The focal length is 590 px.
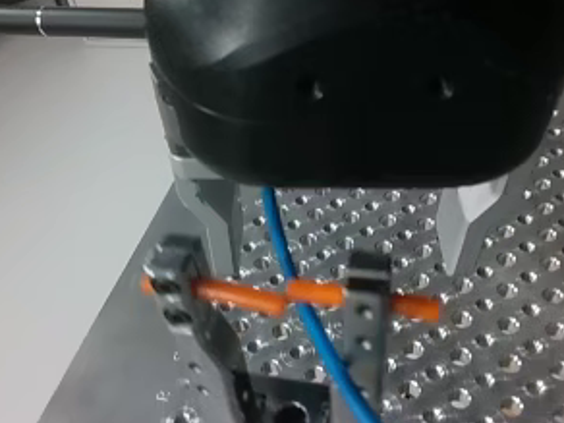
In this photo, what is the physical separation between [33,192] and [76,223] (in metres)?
0.18

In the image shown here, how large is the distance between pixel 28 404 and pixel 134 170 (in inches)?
25.80

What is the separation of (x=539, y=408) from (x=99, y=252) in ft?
4.08

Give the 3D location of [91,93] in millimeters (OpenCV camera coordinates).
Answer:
(-581, -360, 1823)

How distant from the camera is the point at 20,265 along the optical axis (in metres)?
1.35

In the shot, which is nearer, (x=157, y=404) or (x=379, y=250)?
(x=157, y=404)

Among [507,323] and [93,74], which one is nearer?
[507,323]

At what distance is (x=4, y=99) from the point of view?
6.083ft

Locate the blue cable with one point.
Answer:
(284, 257)

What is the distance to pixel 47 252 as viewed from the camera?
1.37 metres

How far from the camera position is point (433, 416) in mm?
234

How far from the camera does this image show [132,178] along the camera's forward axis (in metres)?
1.53

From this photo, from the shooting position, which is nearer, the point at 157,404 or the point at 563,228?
the point at 157,404

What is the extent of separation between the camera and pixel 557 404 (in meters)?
0.23

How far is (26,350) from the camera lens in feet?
3.87

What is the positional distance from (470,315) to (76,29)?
1.703 ft

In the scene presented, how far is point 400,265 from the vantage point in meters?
0.30

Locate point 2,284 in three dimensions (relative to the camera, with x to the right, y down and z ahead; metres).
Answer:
(-0.613, 0.162, 1.310)
